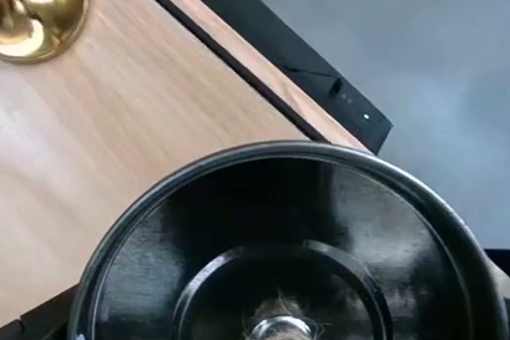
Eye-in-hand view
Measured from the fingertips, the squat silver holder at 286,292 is 3.6 centimetres away.
